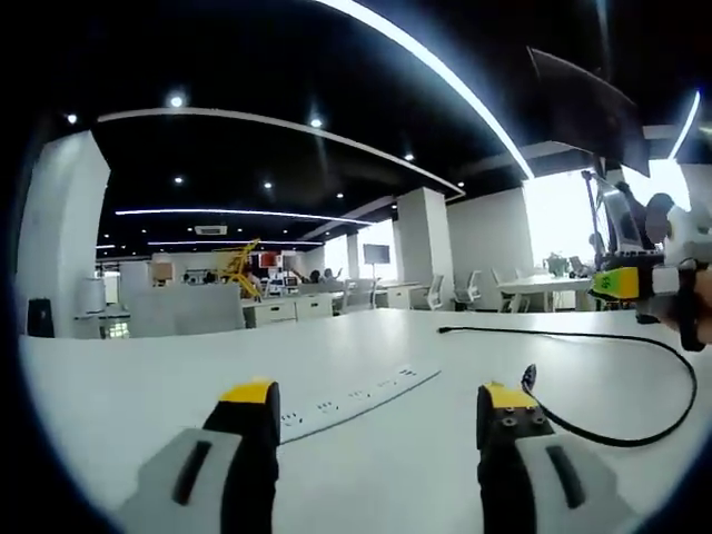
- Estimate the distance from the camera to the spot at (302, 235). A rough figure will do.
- The spot at (302, 235) sits about 599 centimeters away.
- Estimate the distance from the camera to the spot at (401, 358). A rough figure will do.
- The spot at (401, 358) sits about 38 centimeters away.
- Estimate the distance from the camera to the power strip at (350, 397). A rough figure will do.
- The power strip at (350, 397) sits about 25 centimeters away.
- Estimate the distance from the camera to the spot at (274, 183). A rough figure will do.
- The spot at (274, 183) sits about 383 centimeters away.
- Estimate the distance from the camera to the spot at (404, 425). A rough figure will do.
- The spot at (404, 425) sits about 18 centimeters away.
